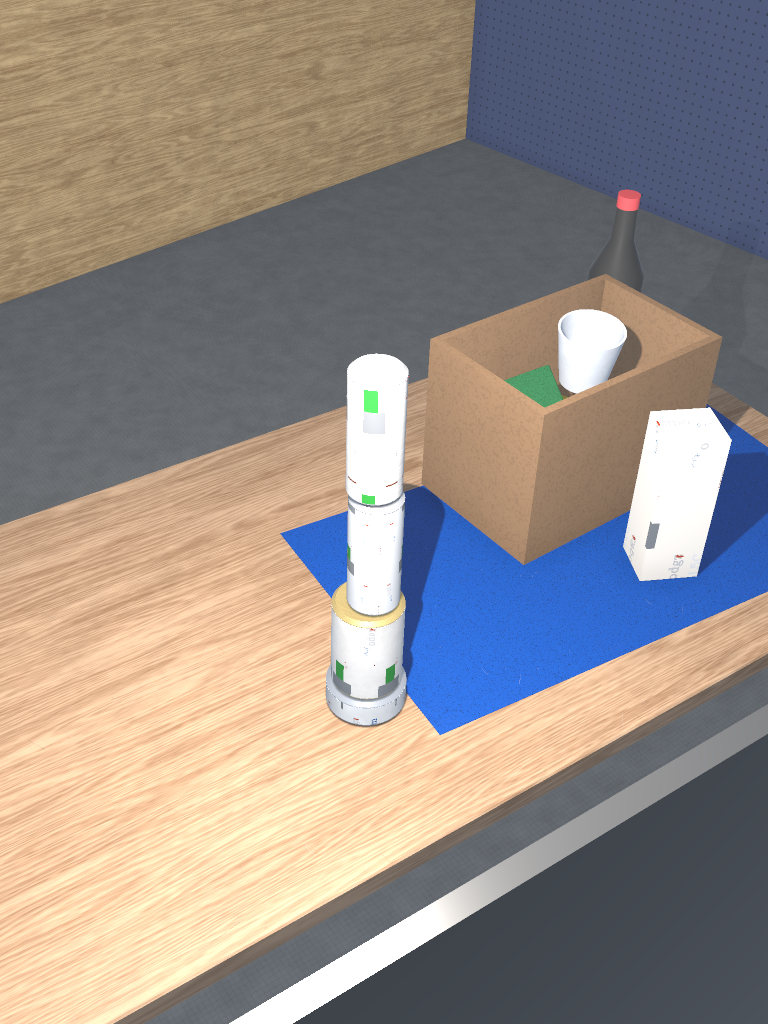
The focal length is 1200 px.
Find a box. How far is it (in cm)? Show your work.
Location: (675, 492)
Opposite edges: (659, 579), (694, 409)
Size in pixels = sqrt((694 - 659)^2 + (579 - 409)^2) = 174 px
Physical size: about 21.3 cm
Distance from the camera = focal length * physical size / size in pixels = 1200 * 21.3 / 174 = 146.9 cm
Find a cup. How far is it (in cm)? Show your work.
Location: (592, 335)
Opposite edges: (559, 351), (619, 351)
Size in pixels = 619 - 559 = 60 px
Physical size: about 7.2 cm
Distance from the camera = focal length * physical size / size in pixels = 1200 * 7.2 / 60 = 144.0 cm
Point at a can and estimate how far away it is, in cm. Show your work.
Location: (365, 648)
Opposite edges: (331, 639), (402, 643)
Size in pixels = sqrt((402 - 331)^2 + (643 - 639)^2) = 71 px
Physical size: about 7.1 cm
Distance from the camera = focal length * physical size / size in pixels = 1200 * 7.1 / 71 = 120.0 cm
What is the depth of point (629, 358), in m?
1.601
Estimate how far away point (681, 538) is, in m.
1.411
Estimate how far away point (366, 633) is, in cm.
117.2
